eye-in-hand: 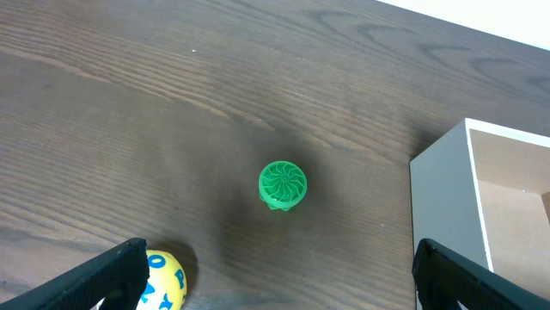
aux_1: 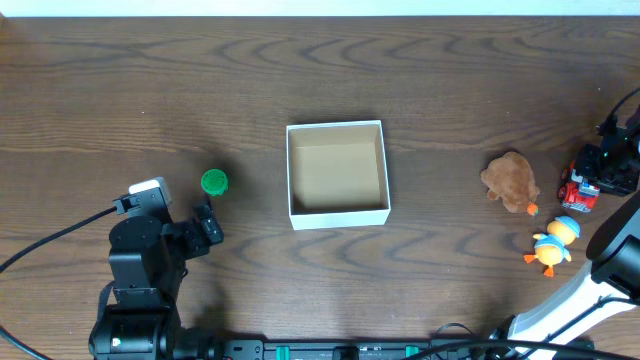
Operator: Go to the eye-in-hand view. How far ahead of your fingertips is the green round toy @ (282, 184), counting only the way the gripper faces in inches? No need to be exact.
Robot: Approx. 7 inches.
